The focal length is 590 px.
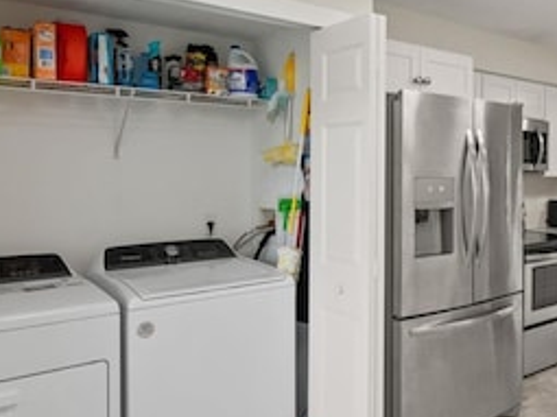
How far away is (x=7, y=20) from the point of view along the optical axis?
285 centimetres

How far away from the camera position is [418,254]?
2785 millimetres

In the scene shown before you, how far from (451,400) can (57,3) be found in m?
2.50

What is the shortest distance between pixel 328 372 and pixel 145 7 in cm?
174

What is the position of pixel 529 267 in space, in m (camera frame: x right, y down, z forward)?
(1.63, 0.39, 3.54)

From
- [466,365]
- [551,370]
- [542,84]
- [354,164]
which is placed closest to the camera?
[354,164]

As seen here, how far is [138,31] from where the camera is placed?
3.08m

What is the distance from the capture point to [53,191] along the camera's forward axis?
2910 millimetres

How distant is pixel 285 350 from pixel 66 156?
1.29m

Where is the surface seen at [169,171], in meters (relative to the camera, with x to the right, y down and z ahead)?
(-0.48, -0.18, 3.14)

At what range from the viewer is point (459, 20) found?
4.00m

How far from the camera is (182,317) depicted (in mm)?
2400

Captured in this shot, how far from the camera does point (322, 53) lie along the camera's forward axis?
260 cm

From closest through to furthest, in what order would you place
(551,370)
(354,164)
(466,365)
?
(354,164), (466,365), (551,370)

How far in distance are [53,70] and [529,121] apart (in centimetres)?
331

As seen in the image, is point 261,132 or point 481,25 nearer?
point 261,132

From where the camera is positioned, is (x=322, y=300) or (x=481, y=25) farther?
(x=481, y=25)

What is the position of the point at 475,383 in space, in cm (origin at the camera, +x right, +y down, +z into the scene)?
(101, 90, 285)

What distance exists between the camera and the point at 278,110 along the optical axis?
9.89 feet

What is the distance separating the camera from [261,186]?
324 centimetres

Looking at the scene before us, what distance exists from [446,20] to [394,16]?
1.51 feet

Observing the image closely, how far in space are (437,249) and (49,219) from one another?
1.74 metres
